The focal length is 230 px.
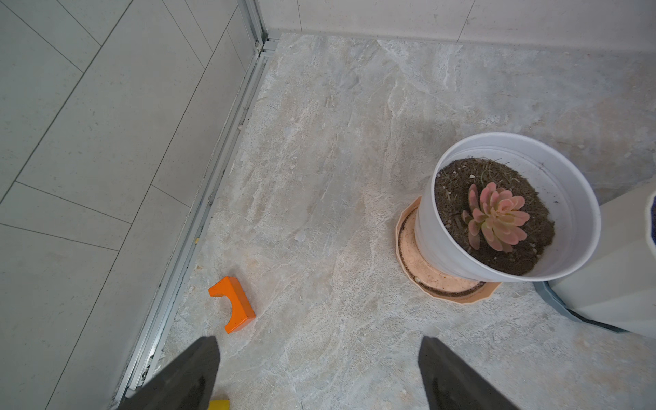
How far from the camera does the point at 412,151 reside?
0.36 m

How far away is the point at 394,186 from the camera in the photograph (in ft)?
1.12

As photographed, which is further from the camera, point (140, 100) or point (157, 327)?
point (157, 327)

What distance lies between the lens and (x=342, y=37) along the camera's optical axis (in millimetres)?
451

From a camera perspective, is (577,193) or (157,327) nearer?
(577,193)

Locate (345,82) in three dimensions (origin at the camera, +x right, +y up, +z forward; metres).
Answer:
(0.049, 0.226, 0.415)

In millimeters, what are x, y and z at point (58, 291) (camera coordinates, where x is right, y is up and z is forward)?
(-282, -77, 247)

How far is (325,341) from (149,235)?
0.29 metres

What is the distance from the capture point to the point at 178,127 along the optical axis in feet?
1.18

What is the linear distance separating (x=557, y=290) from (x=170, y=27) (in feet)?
1.90

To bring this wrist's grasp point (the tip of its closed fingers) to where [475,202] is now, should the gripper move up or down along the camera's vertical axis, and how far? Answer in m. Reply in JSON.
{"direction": "up", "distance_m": 0.062}

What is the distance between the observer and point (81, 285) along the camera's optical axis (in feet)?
0.87

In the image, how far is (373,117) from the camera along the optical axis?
385mm

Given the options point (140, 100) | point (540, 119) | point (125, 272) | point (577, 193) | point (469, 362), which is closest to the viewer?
point (577, 193)

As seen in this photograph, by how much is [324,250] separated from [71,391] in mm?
345

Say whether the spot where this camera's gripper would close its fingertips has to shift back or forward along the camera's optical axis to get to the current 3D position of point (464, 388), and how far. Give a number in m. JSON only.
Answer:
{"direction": "back", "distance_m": 0.032}

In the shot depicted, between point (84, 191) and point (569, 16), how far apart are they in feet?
2.36

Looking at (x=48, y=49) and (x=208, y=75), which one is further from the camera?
(x=208, y=75)

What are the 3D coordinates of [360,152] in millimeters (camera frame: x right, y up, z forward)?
(66, 94, 367)

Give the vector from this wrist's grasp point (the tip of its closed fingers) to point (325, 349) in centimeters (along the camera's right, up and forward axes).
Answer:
(0.8, -10.5, 18.9)

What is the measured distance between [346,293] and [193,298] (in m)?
0.21

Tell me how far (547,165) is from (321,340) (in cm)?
29.5

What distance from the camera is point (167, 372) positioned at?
0.07m

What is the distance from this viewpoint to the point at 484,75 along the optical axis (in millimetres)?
386

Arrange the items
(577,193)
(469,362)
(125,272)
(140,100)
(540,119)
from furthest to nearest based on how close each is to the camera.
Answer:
(540,119) → (125,272) → (140,100) → (469,362) → (577,193)

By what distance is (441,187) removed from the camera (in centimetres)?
23.9

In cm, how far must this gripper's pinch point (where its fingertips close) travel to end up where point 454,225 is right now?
19.1
